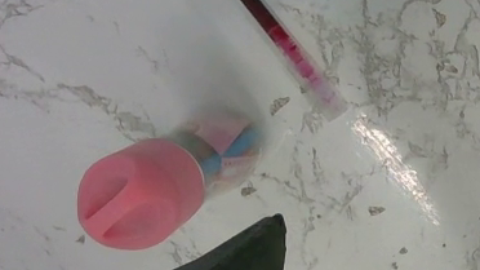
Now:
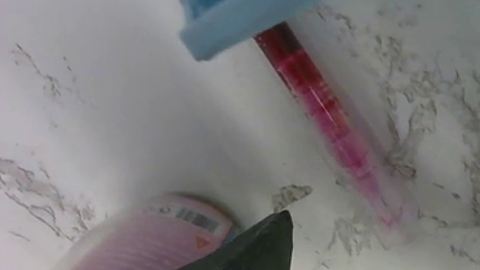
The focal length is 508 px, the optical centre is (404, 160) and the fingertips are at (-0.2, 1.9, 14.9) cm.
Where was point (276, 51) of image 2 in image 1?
[267, 25]
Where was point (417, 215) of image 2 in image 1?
[344, 103]
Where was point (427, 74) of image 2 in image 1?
[336, 29]
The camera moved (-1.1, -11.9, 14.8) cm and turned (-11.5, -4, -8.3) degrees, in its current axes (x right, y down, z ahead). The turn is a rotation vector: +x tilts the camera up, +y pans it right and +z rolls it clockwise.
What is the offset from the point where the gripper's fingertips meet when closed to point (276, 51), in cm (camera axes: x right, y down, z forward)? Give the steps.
Same point in image 1: (267, 25)
Lens distortion: small
With the camera's turn undone = (267, 25) rotated by (11.5, 4, 8.3) degrees = (325, -106)
Disparity in y = -106 - 51 = -157 px
Pixels from centre = -106 - 160 = -266 px
Depth = (focal length * move down - pixels from centre * move ahead) / disparity = (508 * (-11.9) - (-266) * 14.8) / (-157) = (-6045.2 - (-3936.8)) / (-157) = -2108.4 / (-157) = 13.4 cm
Right of the camera = (x - centre x) * depth / focal length = (276 - 404) * 13.4 / 508 = -3.4 cm
Down from the camera = (y - centre y) * depth / focal length = (51 - 160) * 13.4 / 508 = -2.9 cm
From the fingertips = (right, down, depth) - fingertips = (-3.4, -2.9, 13.4) - (-0.2, 1.9, 14.9) = (-3.2, -4.8, -1.5) cm
Would the fingertips close on that exact spot? no
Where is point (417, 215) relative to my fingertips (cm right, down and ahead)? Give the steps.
Same point in image 1: (344, 103)
Lens distortion: small
With the camera's turn undone = (344, 103) rotated by (11.5, 4, 8.3) degrees = (395, -9)
Disparity in y = -9 - 215 = -224 px
Pixels from centre = -9 - 160 = -169 px
Depth = (focal length * move down - pixels from centre * move ahead) / disparity = (508 * (-11.9) - (-169) * 14.8) / (-224) = (-6045.2 - (-2501.2)) / (-224) = -3544 / (-224) = 15.8 cm
Right of the camera = (x - centre x) * depth / focal length = (417 - 404) * 15.8 / 508 = 0.4 cm
Down from the camera = (y - centre y) * depth / focal length = (215 - 160) * 15.8 / 508 = 1.7 cm
From the fingertips = (right, down, depth) - fingertips = (0.4, 1.7, 15.8) - (-0.2, 1.9, 14.9) = (0.6, -0.2, 0.9) cm
Would the fingertips close on that exact spot? maybe
